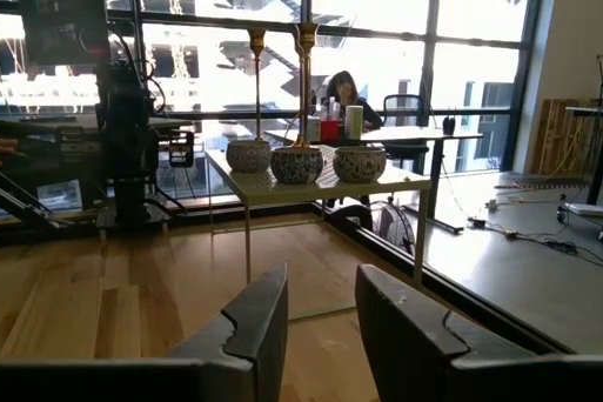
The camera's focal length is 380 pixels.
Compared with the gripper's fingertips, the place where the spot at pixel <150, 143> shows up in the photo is higher.
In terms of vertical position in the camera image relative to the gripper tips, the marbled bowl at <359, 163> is further up.
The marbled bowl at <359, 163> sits 33.3 cm from the gripper's fingertips.
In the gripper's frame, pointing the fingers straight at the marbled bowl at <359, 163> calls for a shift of 6.4 cm to the right and 4.4 cm down.
